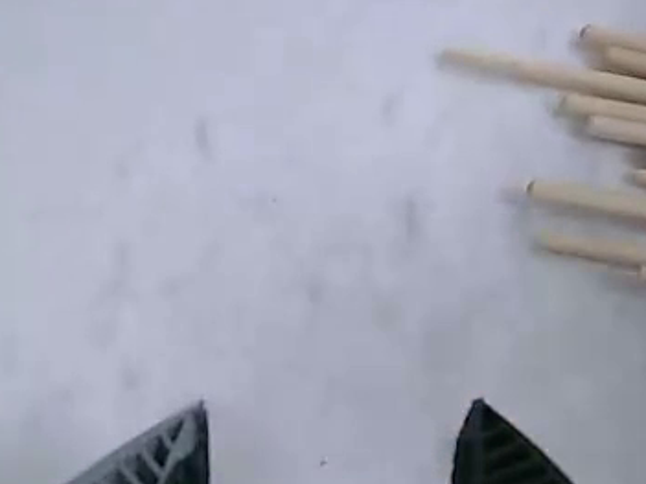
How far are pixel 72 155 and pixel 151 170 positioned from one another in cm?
2.2

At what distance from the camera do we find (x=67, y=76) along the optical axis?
220 millimetres

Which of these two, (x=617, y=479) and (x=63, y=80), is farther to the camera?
(x=63, y=80)

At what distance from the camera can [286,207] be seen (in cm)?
20.0

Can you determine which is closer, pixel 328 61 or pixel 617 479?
pixel 617 479

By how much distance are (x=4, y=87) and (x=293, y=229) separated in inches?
3.56

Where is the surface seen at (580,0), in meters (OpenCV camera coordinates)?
(0.064, -0.061, 0.221)

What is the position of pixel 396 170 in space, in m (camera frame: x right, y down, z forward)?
(0.017, -0.017, 0.203)

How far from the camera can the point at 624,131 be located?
204 mm

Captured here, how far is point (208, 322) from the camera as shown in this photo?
7.44 inches

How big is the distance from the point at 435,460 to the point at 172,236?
7.9cm

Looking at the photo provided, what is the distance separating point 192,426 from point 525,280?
0.306 ft

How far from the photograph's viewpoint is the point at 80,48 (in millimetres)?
224

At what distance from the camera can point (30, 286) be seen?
0.195 meters

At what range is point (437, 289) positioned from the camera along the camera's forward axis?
0.191 meters

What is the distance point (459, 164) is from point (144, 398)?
0.092 meters

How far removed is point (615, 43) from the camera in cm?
21.3

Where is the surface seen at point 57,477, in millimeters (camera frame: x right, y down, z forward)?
(-57, 51, 176)

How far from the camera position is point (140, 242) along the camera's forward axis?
0.651 ft
